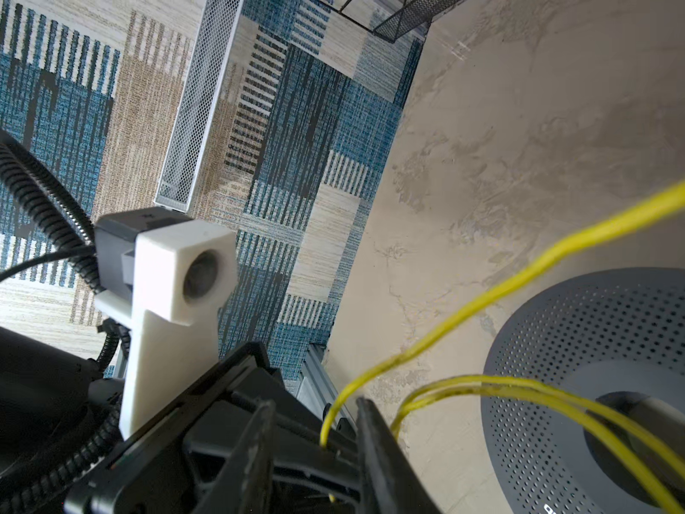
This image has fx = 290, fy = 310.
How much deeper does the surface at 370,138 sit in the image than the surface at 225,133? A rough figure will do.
Around 13cm
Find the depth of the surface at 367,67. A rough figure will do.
Around 62cm
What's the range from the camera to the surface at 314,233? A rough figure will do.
Around 67cm
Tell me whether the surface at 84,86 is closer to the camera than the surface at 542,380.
No
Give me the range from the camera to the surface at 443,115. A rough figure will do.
Around 49cm
